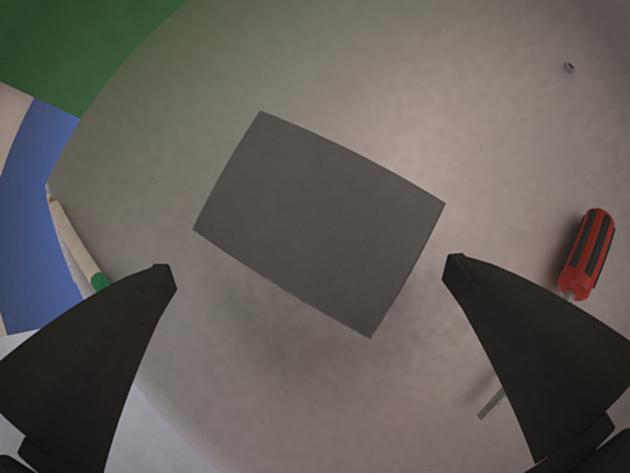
Input: Is the marker at (77,247) farther from the camera than the screwdriver at (576,271), or is it the other way around?
Output: The marker is the more distant one.
Input: Straight-line distance, the marker at (77,247) to the block at (319,221)? Roughly is fine.
Output: About 7 in, straight-line.
Input: If I'm looking through this camera, how far away is the block at (319,221)? Roughly is fine.
Output: 3 in, roughly.
Input: Is the spot at pixel (428,259) less than 2.1 in away from where the picture was taken? True or false?
Output: false
Input: What's the distance to the spot at pixel (319,51) from the camera position? Roughly is fine.
Output: I'd estimate 5 in.
Input: How much is the distance from the spot at pixel (414,300) to the spot at pixel (206,395)? Roughly is fine.
Output: 5 in
Input: Please report the distance between the lens and the spot at pixel (206,395). Roughly is fine.
Output: 5 in, roughly.
